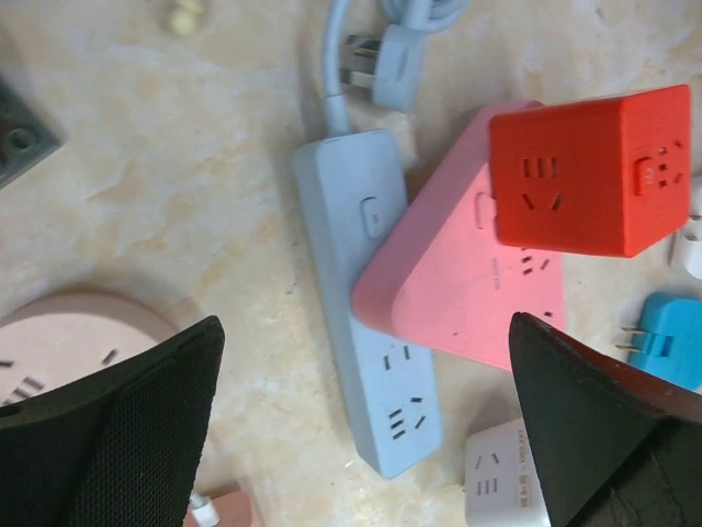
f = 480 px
Q1. If you crop this photo from the top edge downward, is the pink power strip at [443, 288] the last of the two to be cut away, compared with the orange-red cube socket?
A1. yes

Q2. Suppose the orange-red cube socket is pushed on its left side, camera view. Does it slide toward the pink power strip?
A2. no

Q3. In image pixel coordinates, with x growing rightward, does the orange-red cube socket have a smaller x value than the pink power strip?
A3. no

Q4. Once the picture is rotated 180 degrees, which would have the larger top-origin y pixel value, the orange-red cube socket or the pink power strip?
A4. the orange-red cube socket

